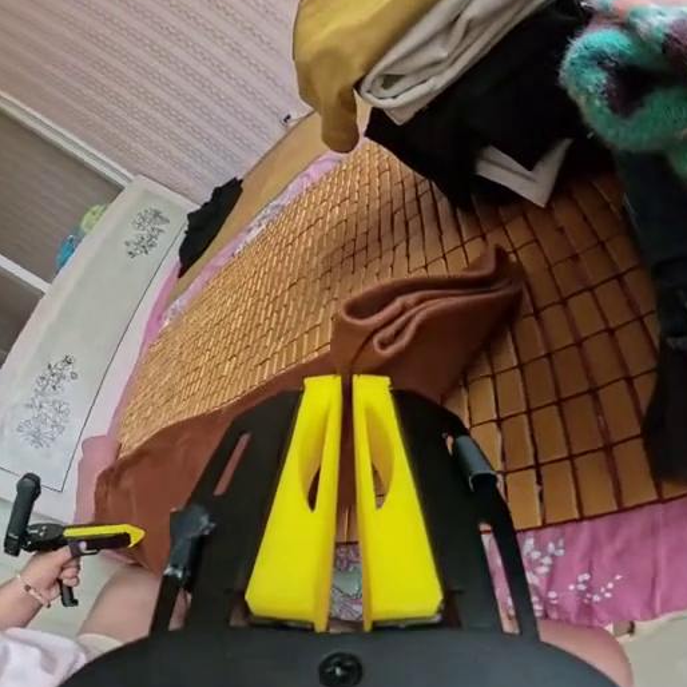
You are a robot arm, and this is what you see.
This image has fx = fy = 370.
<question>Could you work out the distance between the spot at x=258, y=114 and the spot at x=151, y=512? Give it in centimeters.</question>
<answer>approx 205.1 cm</answer>
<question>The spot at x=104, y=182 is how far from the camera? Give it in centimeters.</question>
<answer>Somewhere near 207.4 cm.</answer>
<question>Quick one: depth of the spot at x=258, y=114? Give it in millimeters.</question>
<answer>It's 1877 mm away.</answer>
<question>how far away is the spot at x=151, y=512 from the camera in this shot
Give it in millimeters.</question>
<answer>Maybe 619 mm.</answer>
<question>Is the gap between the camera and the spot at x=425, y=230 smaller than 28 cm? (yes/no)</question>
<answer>no</answer>
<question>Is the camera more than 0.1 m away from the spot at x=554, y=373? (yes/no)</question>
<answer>yes</answer>
